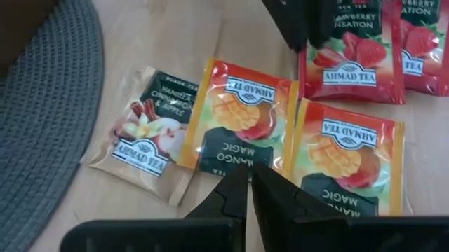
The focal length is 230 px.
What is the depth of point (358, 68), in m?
0.15
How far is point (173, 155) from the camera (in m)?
0.14
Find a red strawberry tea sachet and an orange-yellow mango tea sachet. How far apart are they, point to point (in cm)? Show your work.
Red strawberry tea sachet: at (351, 70), depth ≈ 14.7 cm
Orange-yellow mango tea sachet: at (242, 120), depth ≈ 13.9 cm
Difference in the image plane ≈ 7.9 cm
Depth difference = 14.7 − 13.9 = 0.8 cm
Distance = √(difference in the image plane² + depth difference²) = √(7.9² + 0.8²) = 7.9 cm
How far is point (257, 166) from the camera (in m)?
0.10
